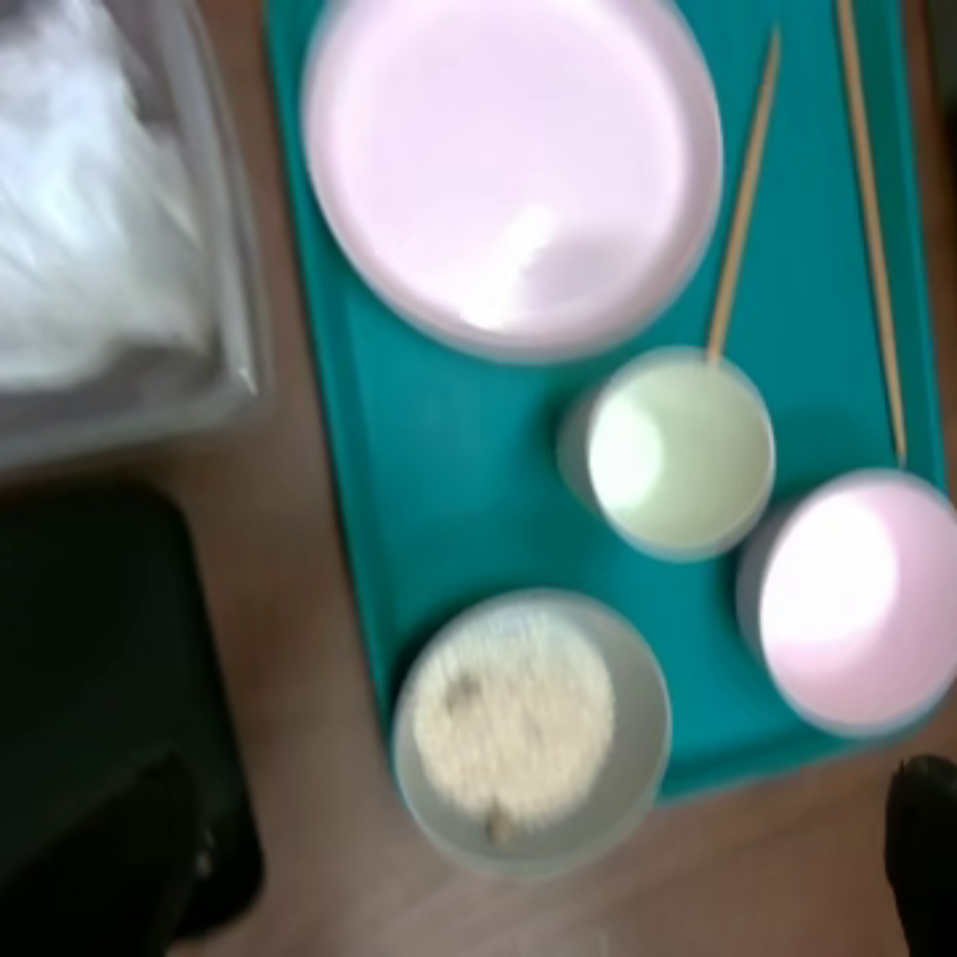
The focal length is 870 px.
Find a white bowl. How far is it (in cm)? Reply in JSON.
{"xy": [511, 128], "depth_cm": 39.0}
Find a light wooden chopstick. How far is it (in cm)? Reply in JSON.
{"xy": [878, 264], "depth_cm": 44.4}
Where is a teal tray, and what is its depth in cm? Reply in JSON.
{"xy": [471, 527], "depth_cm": 39.9}
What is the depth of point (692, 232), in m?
0.41
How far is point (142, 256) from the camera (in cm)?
32.5
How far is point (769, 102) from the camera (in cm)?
42.6
